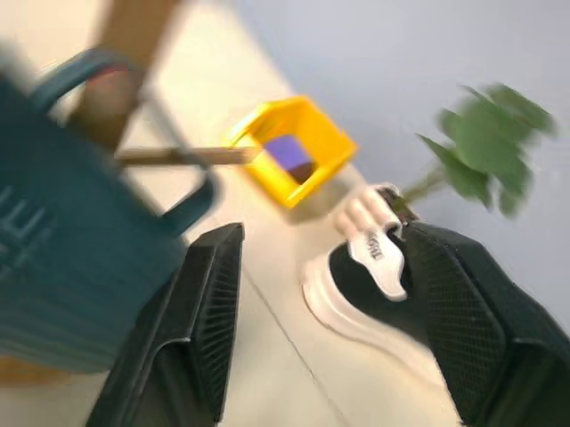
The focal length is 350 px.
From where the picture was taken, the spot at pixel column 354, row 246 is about 310 mm away.
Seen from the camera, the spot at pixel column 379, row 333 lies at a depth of 333 mm.
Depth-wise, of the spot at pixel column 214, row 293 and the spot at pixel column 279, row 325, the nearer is the spot at pixel column 214, row 293.
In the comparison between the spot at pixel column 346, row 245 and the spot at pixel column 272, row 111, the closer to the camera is the spot at pixel column 346, row 245.
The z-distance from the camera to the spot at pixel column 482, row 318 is 63 mm.
